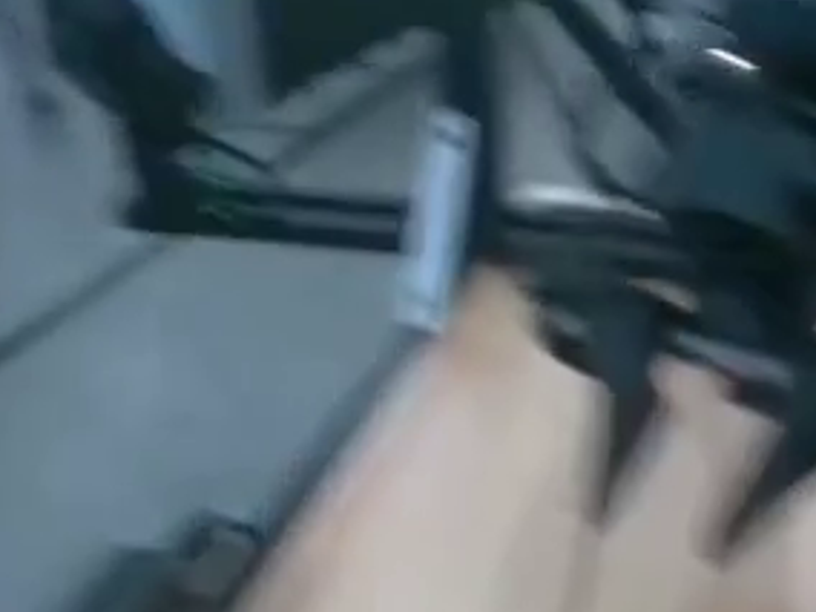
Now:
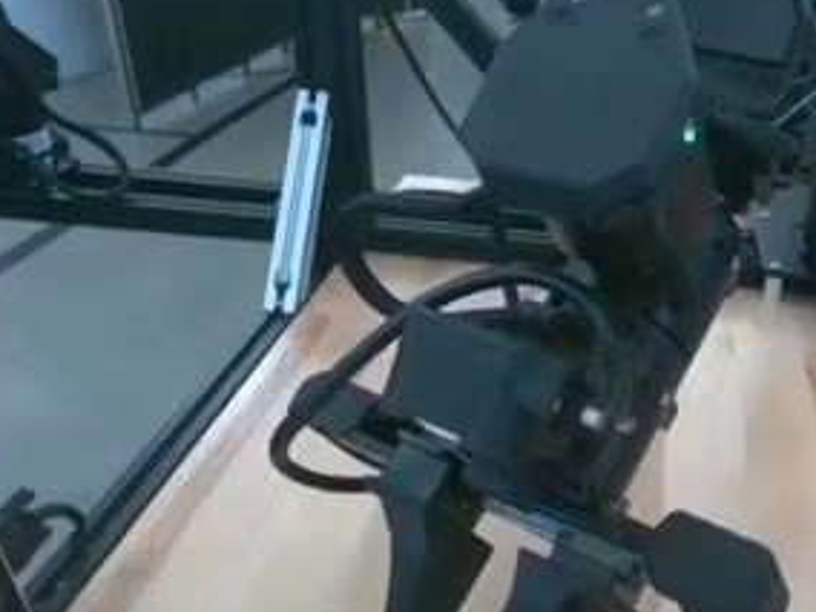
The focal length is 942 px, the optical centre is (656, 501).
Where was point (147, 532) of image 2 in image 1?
[315, 552]
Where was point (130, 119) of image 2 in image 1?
[259, 115]
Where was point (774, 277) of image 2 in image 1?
out of view
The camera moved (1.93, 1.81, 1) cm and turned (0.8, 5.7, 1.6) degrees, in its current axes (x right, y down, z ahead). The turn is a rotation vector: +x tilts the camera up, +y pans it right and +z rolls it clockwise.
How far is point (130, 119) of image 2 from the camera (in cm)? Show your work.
Same point in image 1: (259, 115)
Lens distortion: small
With the camera's turn undone = (259, 115) rotated by (-0.8, -5.7, -1.6) degrees = (135, 125)
Parallax in y = 125 - 119 = 6 px, too small to triangulate
Depth by eye ~ 345.3 cm
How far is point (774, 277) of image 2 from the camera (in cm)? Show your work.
Same point in image 1: out of view, so can't triangulate
Depth by eye ~ 66.1 cm
